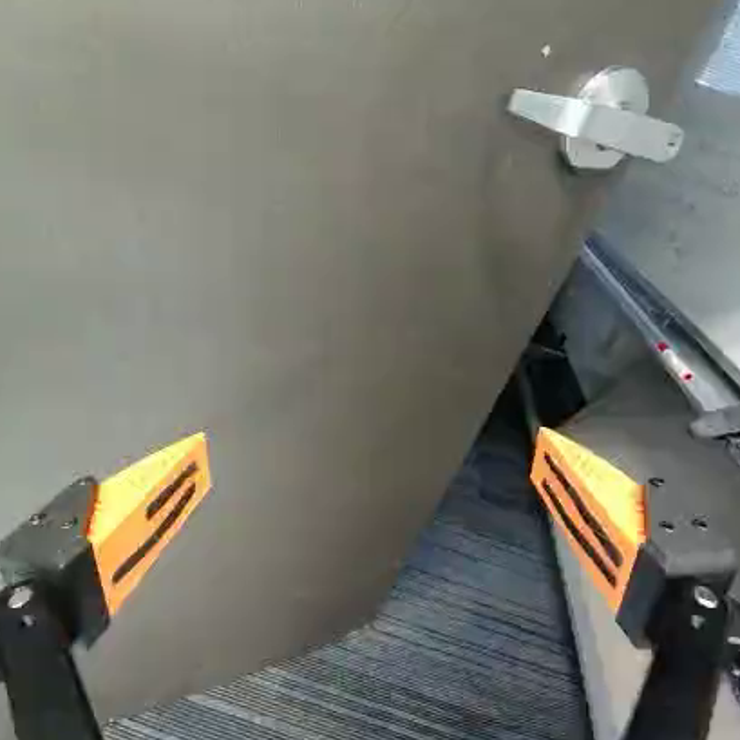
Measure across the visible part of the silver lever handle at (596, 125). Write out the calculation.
Actual span ~ 6.4 cm
Edges: (592, 78), (600, 167)
Apparent span = sqrt((600 - 592)**2 + (167 - 78)**2) = 89 px
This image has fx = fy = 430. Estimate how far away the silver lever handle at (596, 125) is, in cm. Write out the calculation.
Distance = focal length * actual span / apparent span = 430 * 6.4 / 89 = 30.9 cm
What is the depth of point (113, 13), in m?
0.192
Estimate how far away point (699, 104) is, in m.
1.117
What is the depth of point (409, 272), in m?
0.350
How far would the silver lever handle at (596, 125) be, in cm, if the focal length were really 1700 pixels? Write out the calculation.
Distance = focal length * actual span / apparent span = 1700 * 6.4 / 89 = 122.2 cm
